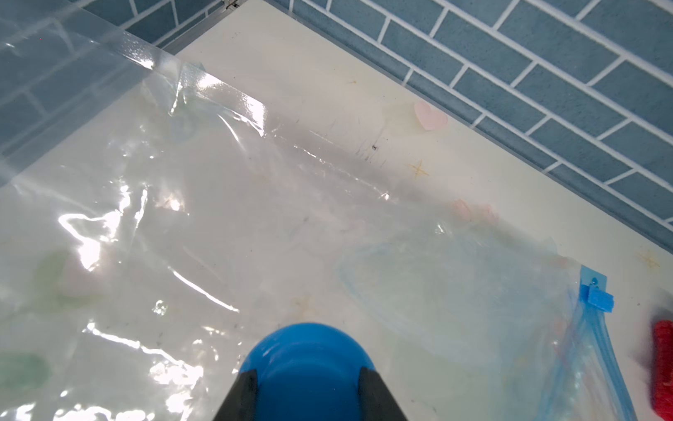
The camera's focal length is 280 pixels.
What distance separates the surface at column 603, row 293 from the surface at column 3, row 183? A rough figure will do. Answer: Close to 65 cm.
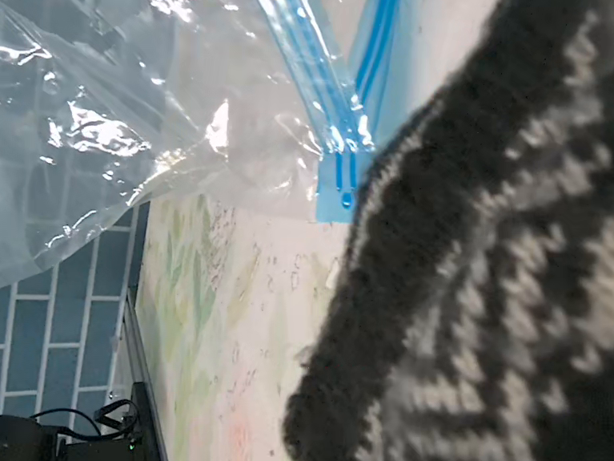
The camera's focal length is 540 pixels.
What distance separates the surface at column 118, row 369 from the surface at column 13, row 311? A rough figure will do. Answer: Close to 14 cm.
